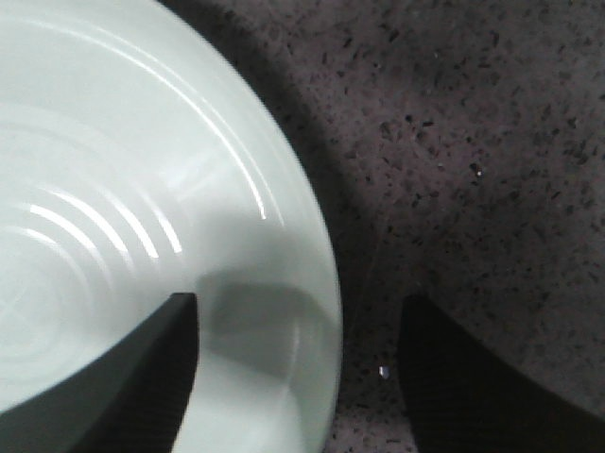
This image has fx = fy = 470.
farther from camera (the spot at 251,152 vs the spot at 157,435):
The spot at 251,152
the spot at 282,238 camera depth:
122 millimeters
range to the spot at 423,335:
101 millimeters
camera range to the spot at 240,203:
125 millimeters
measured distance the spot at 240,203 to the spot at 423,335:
57 millimeters
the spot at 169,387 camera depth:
95 millimeters
